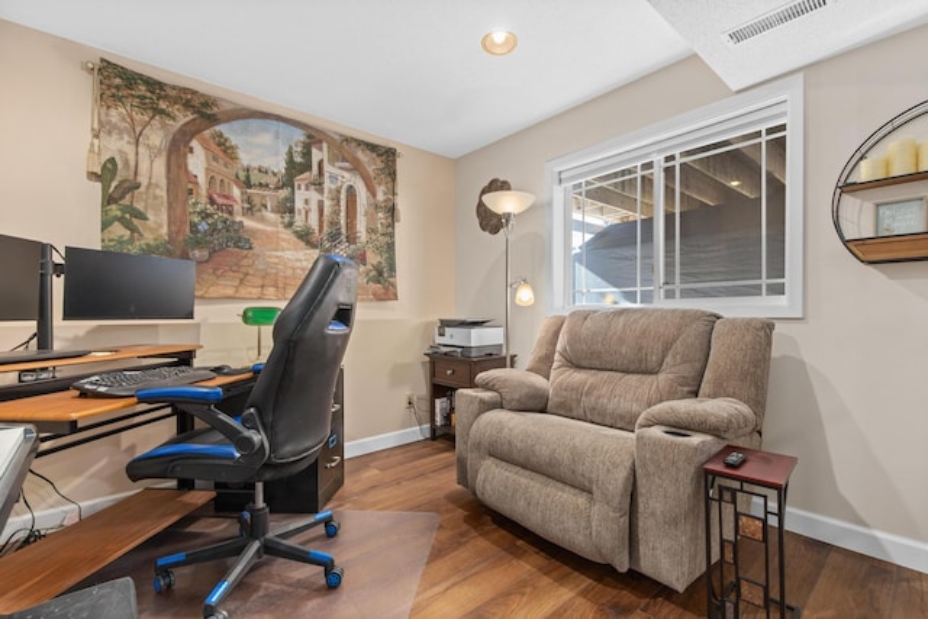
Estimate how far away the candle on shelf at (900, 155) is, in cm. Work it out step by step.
Edge pixels: (901, 138), (901, 175)
Real span ≈ 14.3 cm
Span in the image = 175 − 138 = 37 px
Focal length ≈ 430 px
Depth = focal length × real span ÷ span in the image = 430 × 14.3 ÷ 37 = 166.2 cm
